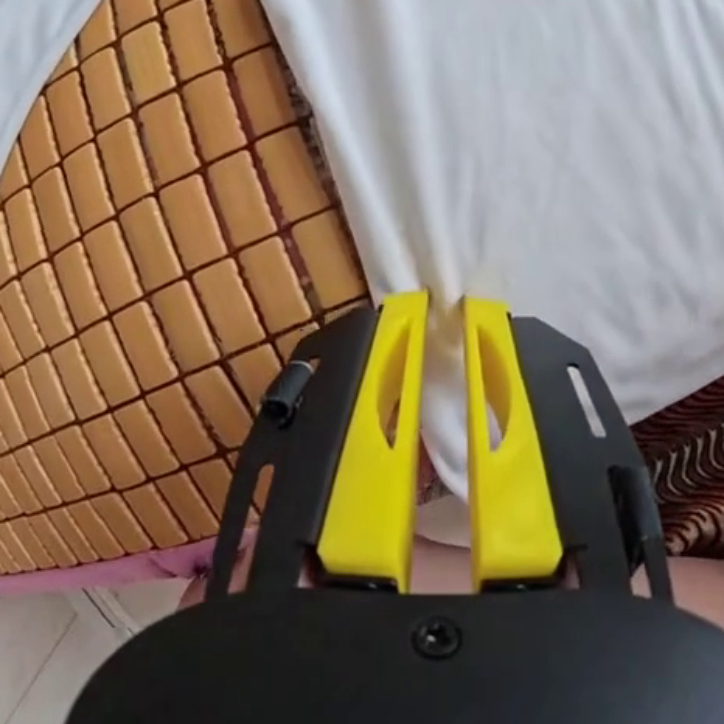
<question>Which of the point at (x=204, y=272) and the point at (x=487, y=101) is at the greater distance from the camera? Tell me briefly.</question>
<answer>The point at (x=204, y=272), I'd say.</answer>
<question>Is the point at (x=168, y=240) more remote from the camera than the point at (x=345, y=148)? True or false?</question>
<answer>true</answer>
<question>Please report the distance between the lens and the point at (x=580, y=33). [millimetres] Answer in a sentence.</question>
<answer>That's 177 millimeters.</answer>
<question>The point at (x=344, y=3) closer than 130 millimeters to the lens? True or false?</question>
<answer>false</answer>
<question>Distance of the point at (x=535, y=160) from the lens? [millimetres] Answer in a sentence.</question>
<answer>It's about 199 millimeters away.</answer>
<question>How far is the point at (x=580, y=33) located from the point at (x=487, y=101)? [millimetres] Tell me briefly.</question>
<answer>Somewhere around 75 millimeters.</answer>
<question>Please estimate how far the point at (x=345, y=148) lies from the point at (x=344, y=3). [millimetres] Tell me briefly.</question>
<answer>Roughly 81 millimeters in a straight line.</answer>
